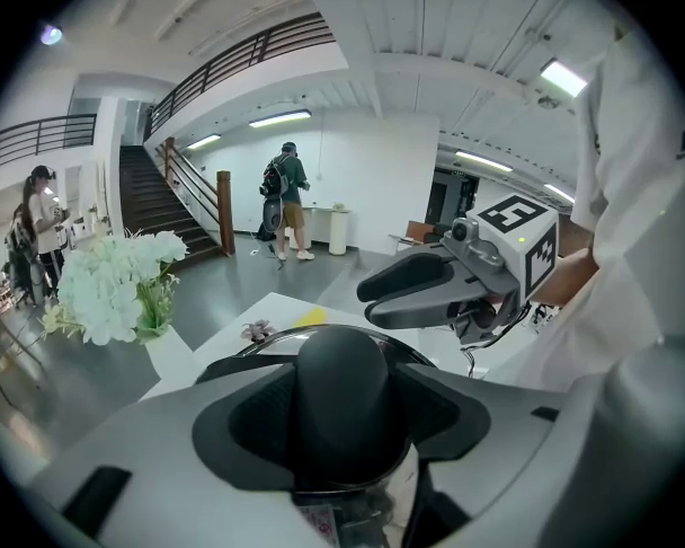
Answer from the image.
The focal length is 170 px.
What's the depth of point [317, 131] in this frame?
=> 2.58m
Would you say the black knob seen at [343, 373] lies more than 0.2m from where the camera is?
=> no
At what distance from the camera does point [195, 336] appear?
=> 0.99m
